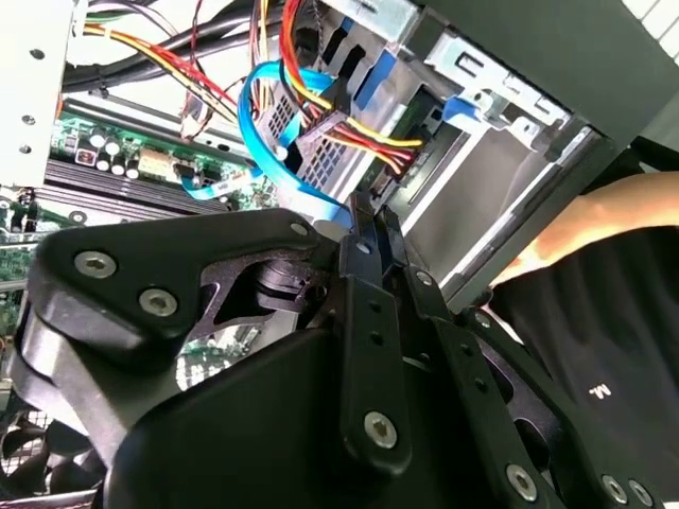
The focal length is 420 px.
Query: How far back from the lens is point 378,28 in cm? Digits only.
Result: 12.7
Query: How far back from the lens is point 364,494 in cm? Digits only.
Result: 6.2
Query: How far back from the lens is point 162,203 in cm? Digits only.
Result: 31.2
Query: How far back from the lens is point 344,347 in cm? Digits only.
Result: 7.9
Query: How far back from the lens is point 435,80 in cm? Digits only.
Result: 17.4
